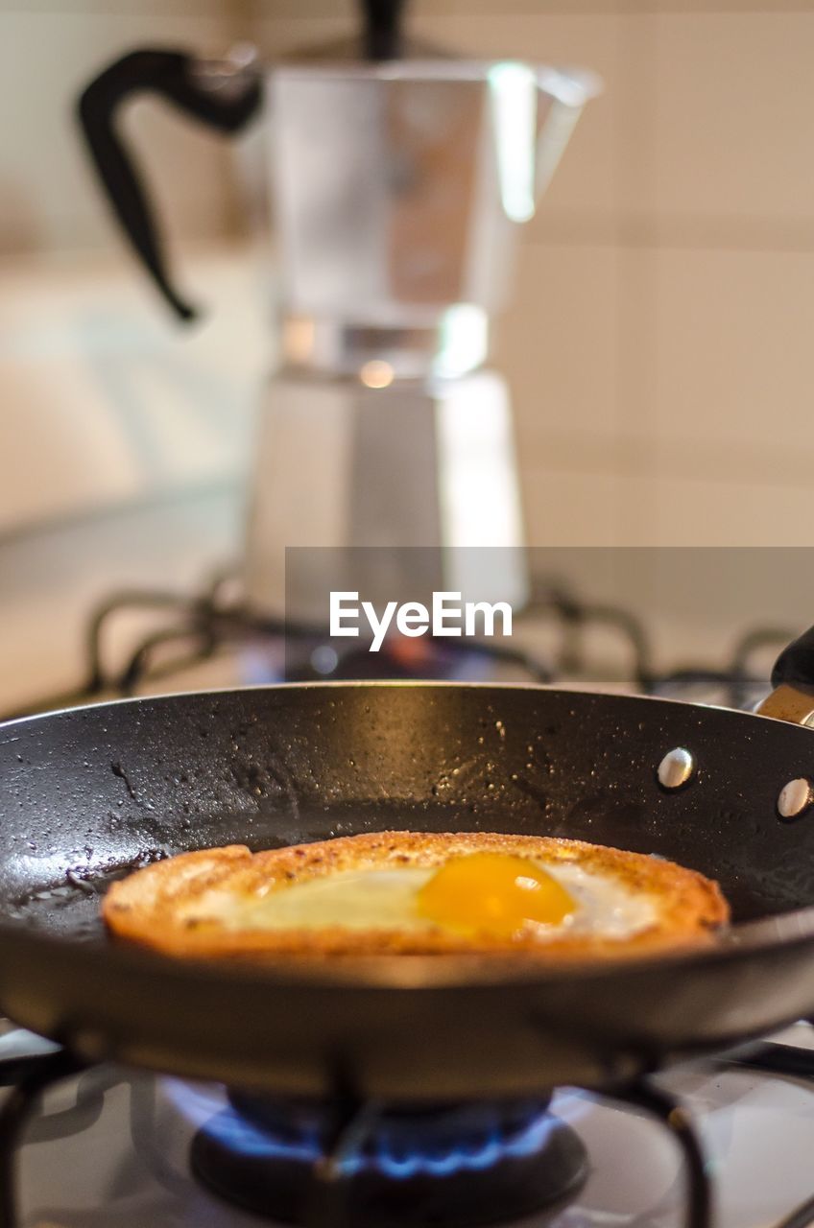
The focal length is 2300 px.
### The egg white — depth in inches?
16.4

### The metal coffee pot — depth in inches?
26.5

### The golden brown crust — depth in inches?
17.6

### Pixel 107,809 — depth in inches?
18.3

### Pixel 794,814 — depth in inches?
17.7

